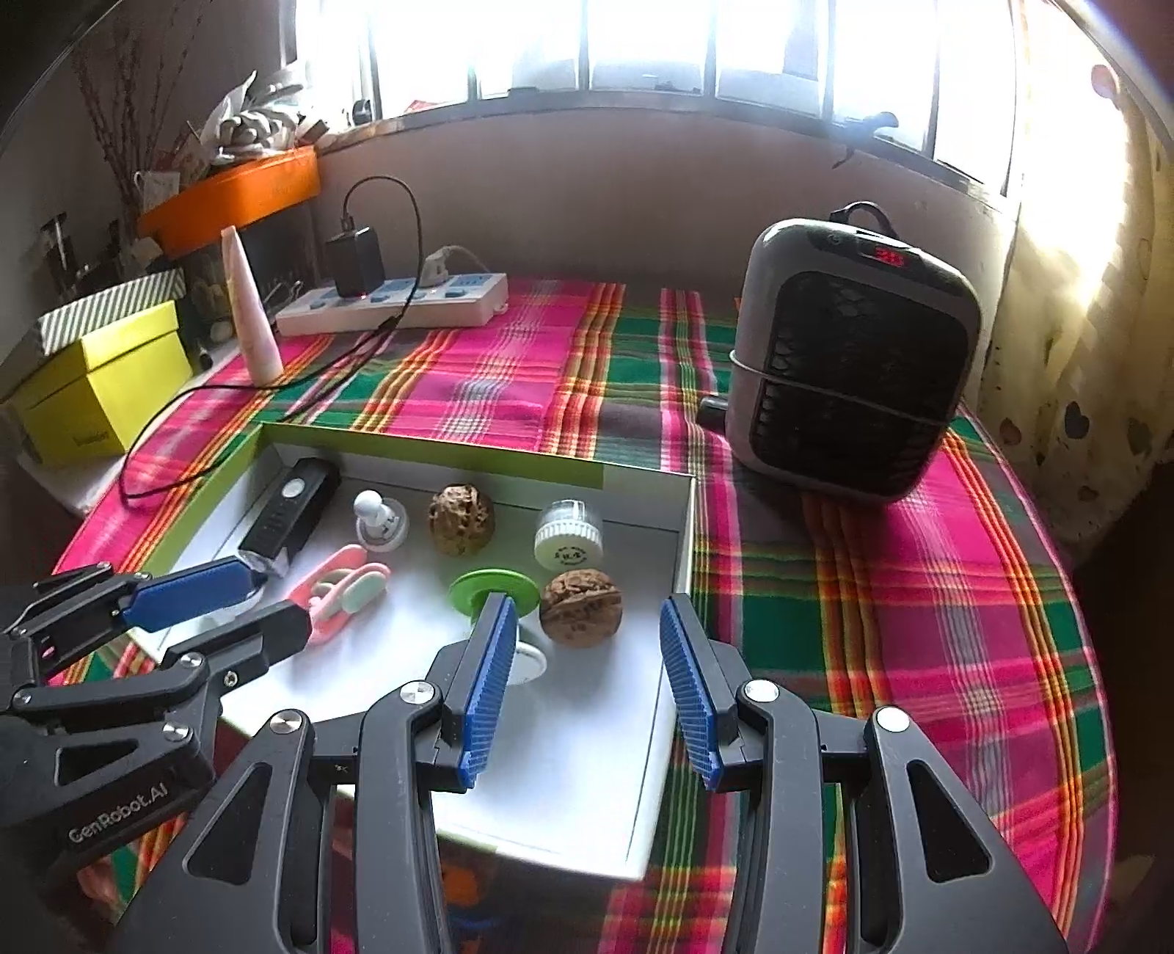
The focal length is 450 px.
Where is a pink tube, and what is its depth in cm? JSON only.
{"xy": [249, 315], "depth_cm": 27.4}
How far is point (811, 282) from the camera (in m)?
0.151
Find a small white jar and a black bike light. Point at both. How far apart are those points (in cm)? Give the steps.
Small white jar: pixel (569, 535), depth ≈ 16.7 cm
Black bike light: pixel (293, 514), depth ≈ 18.2 cm
Gap in the image plane ≈ 13.2 cm
Depth gap = 18.2 - 16.7 = 1.5 cm
Distance = sqrt(gap in the image plane^2 + depth gap^2) = sqrt(13.2^2 + 1.5^2) = 13.3 cm
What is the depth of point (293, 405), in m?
0.289
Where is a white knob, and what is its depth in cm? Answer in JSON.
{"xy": [378, 517], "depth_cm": 18.1}
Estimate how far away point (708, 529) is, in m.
0.204
